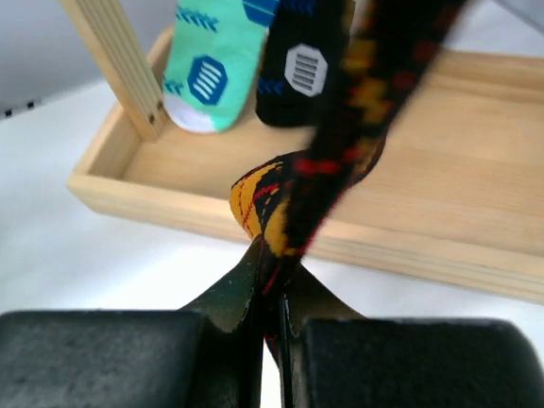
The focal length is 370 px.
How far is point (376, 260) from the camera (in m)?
0.296
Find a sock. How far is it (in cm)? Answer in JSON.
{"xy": [229, 0], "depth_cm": 31.4}
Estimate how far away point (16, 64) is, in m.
0.490
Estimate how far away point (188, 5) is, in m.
0.321
